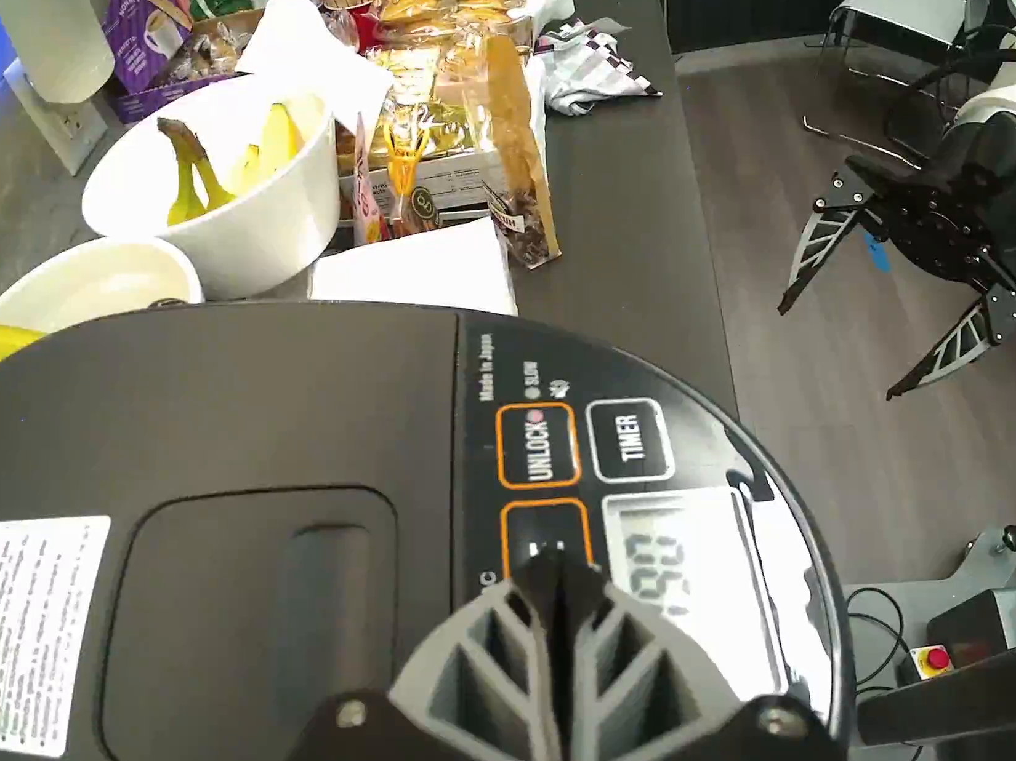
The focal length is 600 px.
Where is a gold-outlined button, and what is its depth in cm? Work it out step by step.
Location: (545, 525)
Edge pixels: (502, 538), (589, 525)
Apparent size = √((589 - 502)² + (538 - 525)²) = 88 px
True size ≈ 1.8 cm
Depth = focal length · true size / apparent size = 600 · 1.8 / 88 = 12.3 cm
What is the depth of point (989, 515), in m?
1.333
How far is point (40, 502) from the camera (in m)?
0.125
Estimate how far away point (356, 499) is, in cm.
12.5
